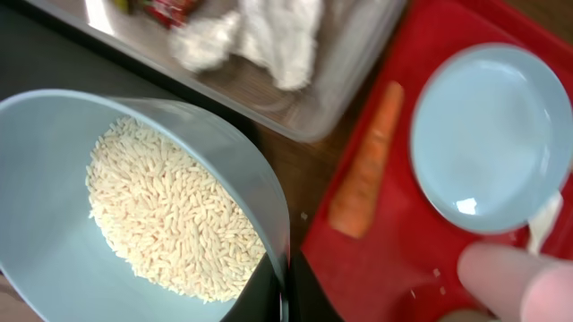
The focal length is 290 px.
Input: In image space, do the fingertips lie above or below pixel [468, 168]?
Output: below
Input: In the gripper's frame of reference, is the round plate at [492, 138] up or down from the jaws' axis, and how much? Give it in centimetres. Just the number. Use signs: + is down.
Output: +3.8
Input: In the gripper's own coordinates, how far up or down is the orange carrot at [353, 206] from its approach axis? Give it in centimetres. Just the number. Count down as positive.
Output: +7.1
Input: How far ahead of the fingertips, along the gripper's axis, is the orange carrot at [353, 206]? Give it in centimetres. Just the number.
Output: 13.6
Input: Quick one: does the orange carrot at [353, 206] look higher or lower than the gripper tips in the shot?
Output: higher
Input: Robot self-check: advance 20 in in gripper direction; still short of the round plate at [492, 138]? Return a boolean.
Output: false
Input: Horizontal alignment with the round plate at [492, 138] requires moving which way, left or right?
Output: right
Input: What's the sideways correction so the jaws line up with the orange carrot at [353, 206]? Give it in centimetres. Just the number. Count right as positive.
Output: +5.7
